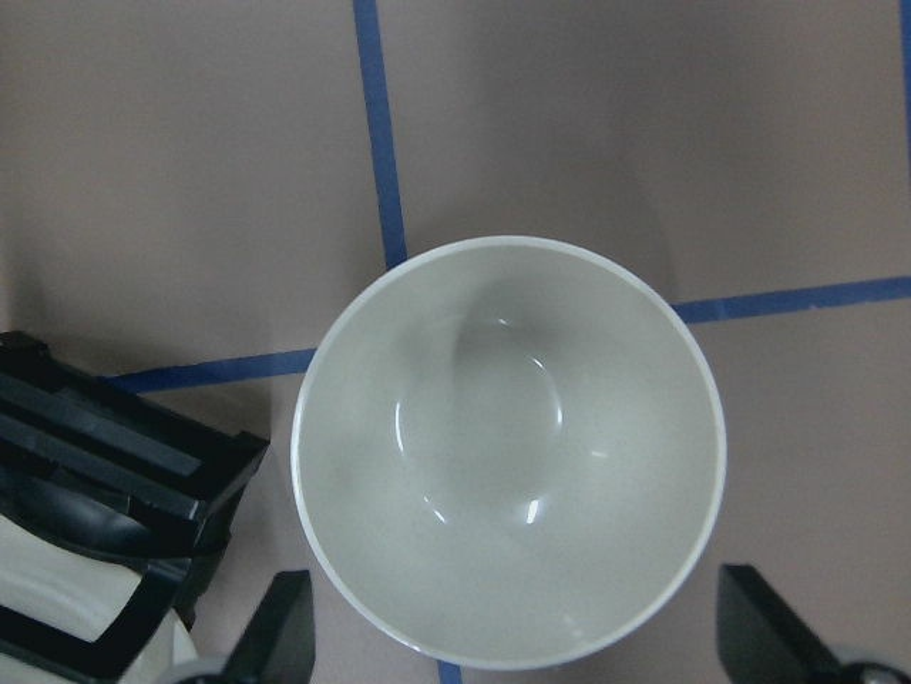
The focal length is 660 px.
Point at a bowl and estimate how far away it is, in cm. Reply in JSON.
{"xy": [507, 438], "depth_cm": 29.6}
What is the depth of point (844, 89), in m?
0.291
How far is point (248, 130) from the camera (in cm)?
28.3
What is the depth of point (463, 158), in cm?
28.7
